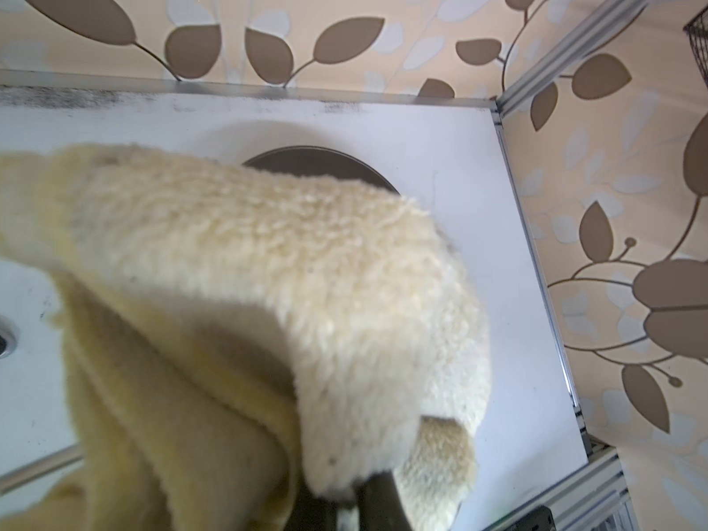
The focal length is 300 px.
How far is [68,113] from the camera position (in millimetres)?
370

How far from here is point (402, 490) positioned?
91 millimetres

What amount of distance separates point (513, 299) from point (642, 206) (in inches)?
9.92

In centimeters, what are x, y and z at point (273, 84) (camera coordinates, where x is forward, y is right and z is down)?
(48.9, -13.6, -28.3)

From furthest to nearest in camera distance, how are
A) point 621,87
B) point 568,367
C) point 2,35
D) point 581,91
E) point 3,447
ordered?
point 568,367 > point 581,91 > point 621,87 > point 2,35 > point 3,447

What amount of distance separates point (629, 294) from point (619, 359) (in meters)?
0.121

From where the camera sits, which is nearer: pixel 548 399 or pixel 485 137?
pixel 548 399

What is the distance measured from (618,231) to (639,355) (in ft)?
0.706

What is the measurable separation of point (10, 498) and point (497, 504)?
0.630 metres

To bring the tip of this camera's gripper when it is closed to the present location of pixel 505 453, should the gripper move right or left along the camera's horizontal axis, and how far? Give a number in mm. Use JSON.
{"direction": "right", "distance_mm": 260}

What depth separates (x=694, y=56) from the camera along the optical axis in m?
0.438

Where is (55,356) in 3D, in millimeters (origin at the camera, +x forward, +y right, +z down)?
(325, -336, 96)

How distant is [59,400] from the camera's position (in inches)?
12.57

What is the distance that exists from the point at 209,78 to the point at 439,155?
416mm

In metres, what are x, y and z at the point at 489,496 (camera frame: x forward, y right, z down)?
(0.486, 0.218, 0.350)

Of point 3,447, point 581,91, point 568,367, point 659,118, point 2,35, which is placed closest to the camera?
point 3,447

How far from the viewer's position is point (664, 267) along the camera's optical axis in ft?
1.642

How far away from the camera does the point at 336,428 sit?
6.9cm

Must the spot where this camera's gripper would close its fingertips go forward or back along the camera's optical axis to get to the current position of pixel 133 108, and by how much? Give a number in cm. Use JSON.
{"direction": "forward", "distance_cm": 30.3}

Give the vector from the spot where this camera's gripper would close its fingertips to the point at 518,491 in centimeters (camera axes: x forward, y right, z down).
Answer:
(41.2, 27.9, 30.7)

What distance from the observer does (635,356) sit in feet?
1.820

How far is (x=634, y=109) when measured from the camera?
1.662 feet

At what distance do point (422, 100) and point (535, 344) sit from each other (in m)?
0.505

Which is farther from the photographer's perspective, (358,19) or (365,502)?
(358,19)

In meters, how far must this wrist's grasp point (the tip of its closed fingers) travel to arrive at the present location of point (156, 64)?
0.523

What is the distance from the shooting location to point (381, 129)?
1.776ft

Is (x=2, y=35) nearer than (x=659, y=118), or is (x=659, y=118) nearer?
(x=2, y=35)
